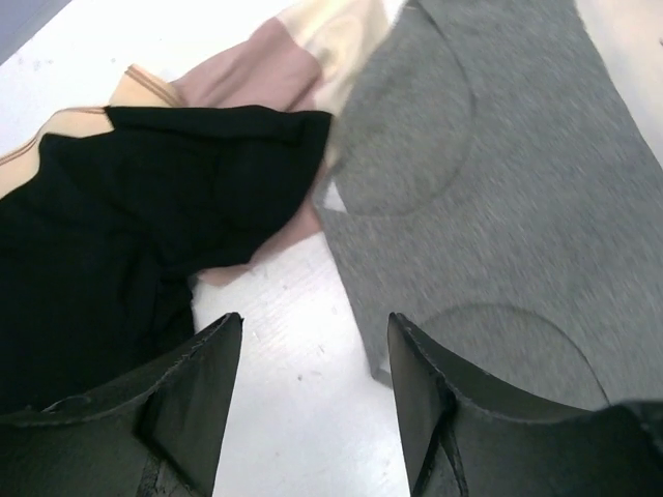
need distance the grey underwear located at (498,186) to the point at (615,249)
8.2 centimetres
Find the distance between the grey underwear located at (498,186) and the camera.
26.9 centimetres
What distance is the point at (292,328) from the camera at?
28.8 centimetres
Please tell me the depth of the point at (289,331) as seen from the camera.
28.8 centimetres
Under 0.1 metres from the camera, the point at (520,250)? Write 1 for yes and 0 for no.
0
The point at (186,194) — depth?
28.6 centimetres
